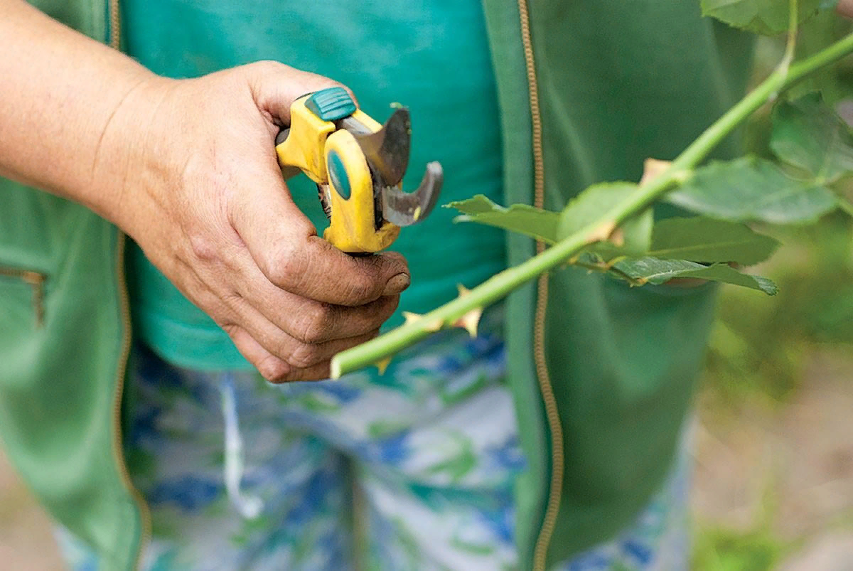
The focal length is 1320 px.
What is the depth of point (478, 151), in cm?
80.2
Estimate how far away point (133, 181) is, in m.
0.69
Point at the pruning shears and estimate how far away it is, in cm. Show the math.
Location: (355, 169)
Endpoints: (298, 99), (404, 225)
Apparent size = sqrt((404 - 298)^2 + (225 - 99)^2) = 165 px
True size: about 7.3 cm
Depth = focal length * true size / apparent size = 1320 * 7.3 / 165 = 58.4 cm
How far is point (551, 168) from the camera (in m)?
0.78
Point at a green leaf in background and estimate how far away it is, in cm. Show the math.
Location: (753, 193)
Endpoints: (669, 193), (837, 201)
Apparent size = sqrt((837 - 669)^2 + (201 - 193)^2) = 168 px
True size: about 5.6 cm
Depth = focal length * true size / apparent size = 1320 * 5.6 / 168 = 44.0 cm
